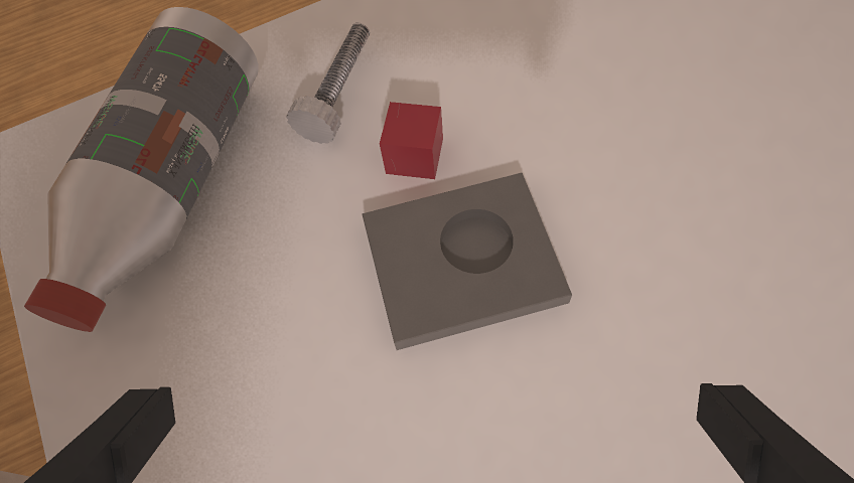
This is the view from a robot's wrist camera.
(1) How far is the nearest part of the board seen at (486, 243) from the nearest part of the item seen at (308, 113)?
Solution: 5.3 cm
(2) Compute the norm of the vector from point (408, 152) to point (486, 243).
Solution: 6.3 cm
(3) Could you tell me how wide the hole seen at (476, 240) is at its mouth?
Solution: 3.7 cm
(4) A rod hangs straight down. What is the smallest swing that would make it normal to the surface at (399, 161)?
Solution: 90°
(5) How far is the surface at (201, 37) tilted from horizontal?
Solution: 28°
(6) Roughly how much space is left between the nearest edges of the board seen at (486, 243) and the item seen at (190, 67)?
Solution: 8.5 cm
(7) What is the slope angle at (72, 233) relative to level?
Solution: 27°
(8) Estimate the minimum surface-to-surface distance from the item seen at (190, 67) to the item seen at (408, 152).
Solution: 8.3 cm
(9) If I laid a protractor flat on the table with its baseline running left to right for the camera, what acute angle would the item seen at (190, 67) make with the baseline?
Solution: 76°
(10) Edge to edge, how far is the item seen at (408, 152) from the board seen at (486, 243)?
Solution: 1.6 cm
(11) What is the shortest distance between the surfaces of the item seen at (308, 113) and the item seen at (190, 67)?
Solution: 2.7 cm
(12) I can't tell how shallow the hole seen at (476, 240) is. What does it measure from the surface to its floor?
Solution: 0.9 cm
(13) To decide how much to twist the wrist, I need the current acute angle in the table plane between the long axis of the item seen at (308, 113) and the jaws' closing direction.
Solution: 71°
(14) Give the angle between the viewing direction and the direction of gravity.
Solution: 28°
